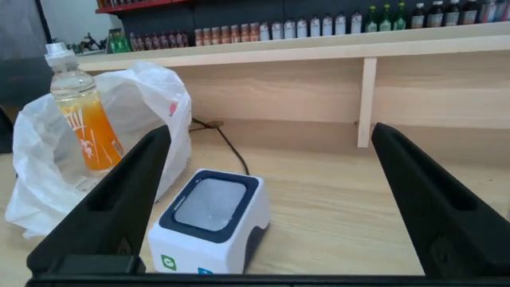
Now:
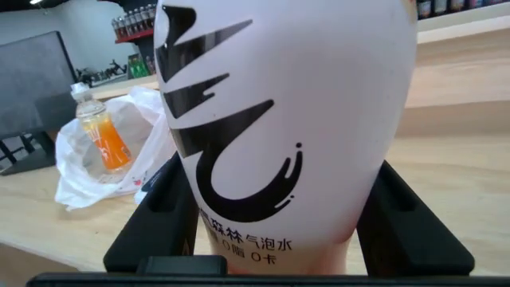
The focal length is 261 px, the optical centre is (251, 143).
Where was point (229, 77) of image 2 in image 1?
out of view
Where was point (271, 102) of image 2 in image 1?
out of view
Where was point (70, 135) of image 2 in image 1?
[37, 117]
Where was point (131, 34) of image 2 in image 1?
[115, 5]
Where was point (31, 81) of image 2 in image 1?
out of view
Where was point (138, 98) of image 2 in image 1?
[144, 76]
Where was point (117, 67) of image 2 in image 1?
[92, 42]
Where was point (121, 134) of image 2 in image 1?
[112, 122]
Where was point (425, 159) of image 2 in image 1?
out of view
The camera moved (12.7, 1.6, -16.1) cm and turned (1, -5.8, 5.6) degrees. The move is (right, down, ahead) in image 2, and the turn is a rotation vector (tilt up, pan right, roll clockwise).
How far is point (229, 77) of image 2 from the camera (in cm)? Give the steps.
In image 1: out of view, so can't triangulate
Depth ≈ 5.7 cm
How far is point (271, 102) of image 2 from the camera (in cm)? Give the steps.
In image 1: out of view, so can't triangulate
Depth ≈ 5.8 cm
